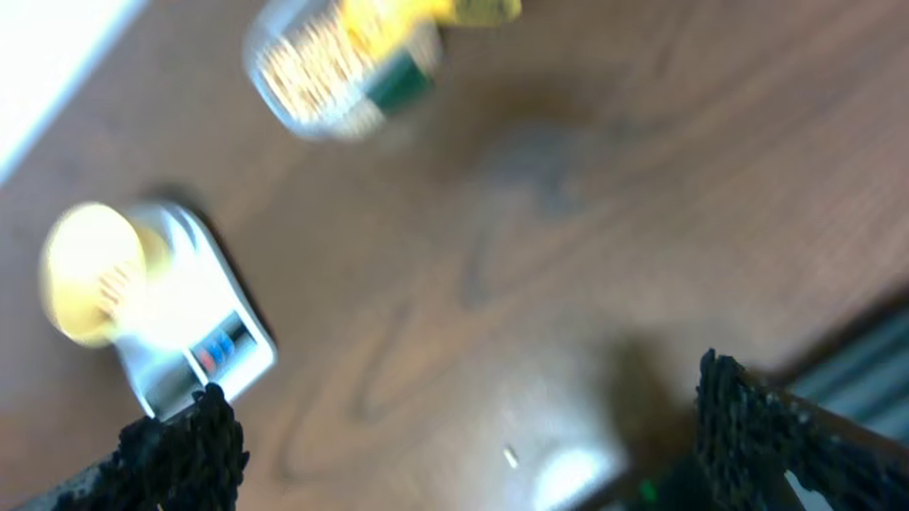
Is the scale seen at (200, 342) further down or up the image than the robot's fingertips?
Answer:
up
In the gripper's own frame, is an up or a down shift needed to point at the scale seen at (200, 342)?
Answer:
down
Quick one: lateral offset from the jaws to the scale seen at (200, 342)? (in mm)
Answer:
left 236 mm
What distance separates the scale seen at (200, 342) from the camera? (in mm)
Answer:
430 mm
